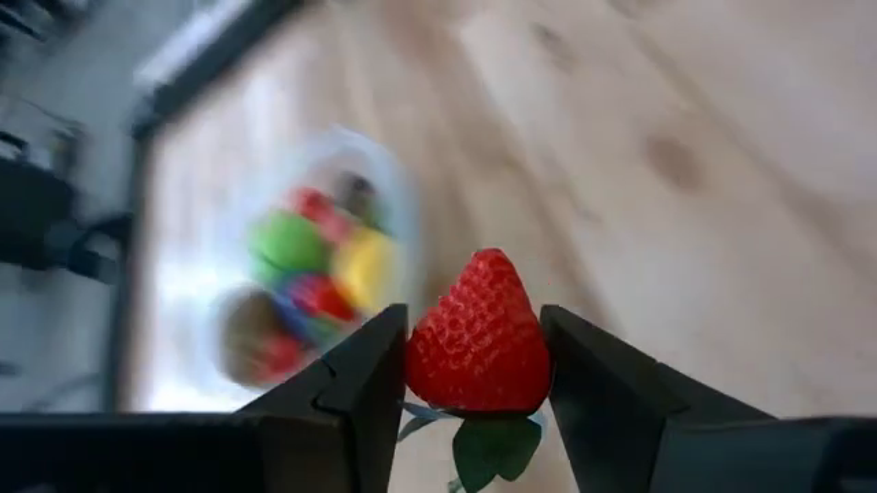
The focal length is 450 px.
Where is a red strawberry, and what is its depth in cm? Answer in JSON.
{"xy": [476, 351], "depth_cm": 8.7}
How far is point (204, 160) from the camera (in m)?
0.467
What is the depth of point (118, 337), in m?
0.412
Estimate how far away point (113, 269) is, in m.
0.461
